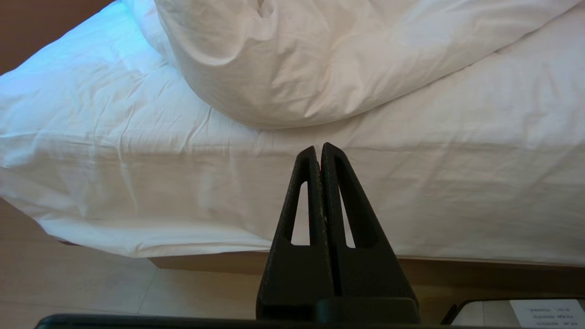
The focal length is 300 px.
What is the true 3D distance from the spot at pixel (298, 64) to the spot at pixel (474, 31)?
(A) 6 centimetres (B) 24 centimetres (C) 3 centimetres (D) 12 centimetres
(B) 24 centimetres
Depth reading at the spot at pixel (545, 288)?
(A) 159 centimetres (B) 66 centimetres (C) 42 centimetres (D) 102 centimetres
(B) 66 centimetres
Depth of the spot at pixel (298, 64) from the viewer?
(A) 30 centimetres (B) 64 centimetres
(A) 30 centimetres
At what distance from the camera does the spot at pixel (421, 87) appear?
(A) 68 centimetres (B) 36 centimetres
(B) 36 centimetres
